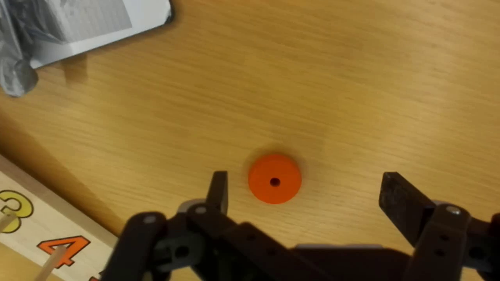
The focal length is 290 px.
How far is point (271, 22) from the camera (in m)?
0.17
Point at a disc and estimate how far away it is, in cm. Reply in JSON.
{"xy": [275, 171], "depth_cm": 19.8}
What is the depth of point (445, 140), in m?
0.20
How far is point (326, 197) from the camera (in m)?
0.21
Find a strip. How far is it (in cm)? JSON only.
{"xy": [43, 219], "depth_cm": 20.3}
